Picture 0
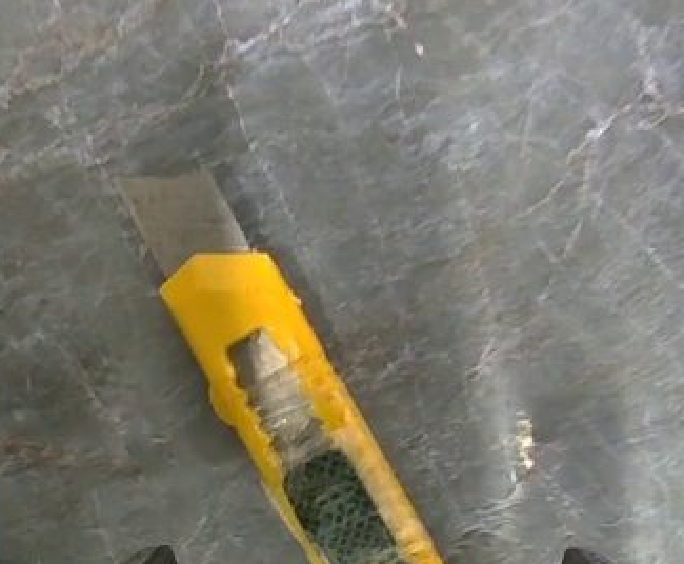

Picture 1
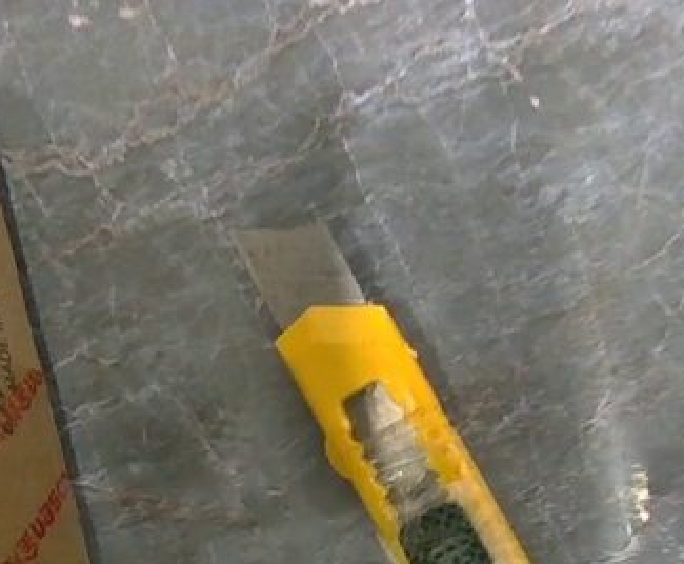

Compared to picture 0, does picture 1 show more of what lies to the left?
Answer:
Yes
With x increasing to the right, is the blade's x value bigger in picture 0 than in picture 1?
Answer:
No
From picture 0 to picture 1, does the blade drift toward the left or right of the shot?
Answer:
Right
